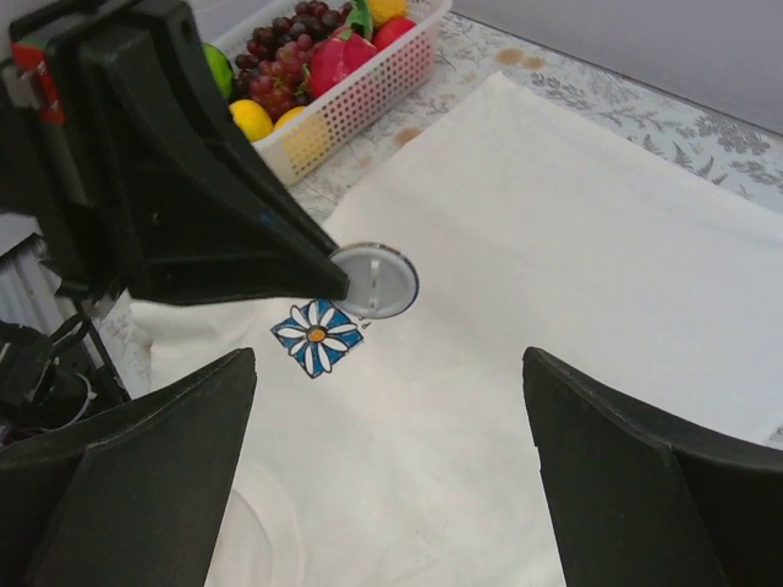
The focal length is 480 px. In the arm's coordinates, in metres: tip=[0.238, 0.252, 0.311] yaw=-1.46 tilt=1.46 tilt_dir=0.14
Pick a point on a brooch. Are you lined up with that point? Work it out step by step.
Brooch: at (376, 279)
Spot straight below the gripper: (469, 519)
Error right in the picture ≈ -0.013 m
Error up in the picture ≈ 0.055 m
Picture right, in the arm's axes = (cos(yaw), sin(yaw)) = (cos(-1.46), sin(-1.46)) = (0.111, -0.994)
Picture up, in the arm's axes = (-sin(yaw), cos(yaw)) = (0.994, 0.111)
Move = error right × picture right + error up × picture up = -0.013 × (0.111, -0.994) + 0.055 × (0.994, 0.111) = (0.053, 0.019) m
New position = tip + move = (0.238, 0.252) + (0.053, 0.019) = (0.291, 0.271) m
Distance to move = √(0.053² + 0.019²) = 0.056 m
Lined up (within 0.02 m)? 0.056 ≥ 0.02, so no
